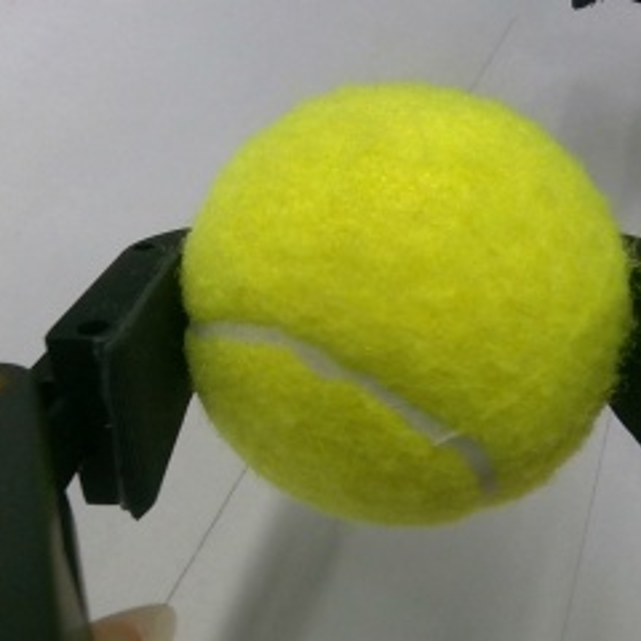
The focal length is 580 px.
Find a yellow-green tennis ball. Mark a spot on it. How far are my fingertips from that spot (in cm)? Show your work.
Where the fingertips would meet: at (380, 295), depth ≈ 10.8 cm
Yellow-green tennis ball: at (407, 295), depth ≈ 5.5 cm
Forward = object depth - fingertip depth = 5.5 - 10.8 = -5.3 cm
Right of the fingertips ≈ 0.0 cm
Down from the fingertips ≈ 0.2 cm
Total distance = √(forward² + right² + down²) = √((-5.3)² + 0.0² + 0.2²) = 5.3 cm
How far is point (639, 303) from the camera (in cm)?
7.4
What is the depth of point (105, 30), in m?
0.267
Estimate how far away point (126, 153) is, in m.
0.222
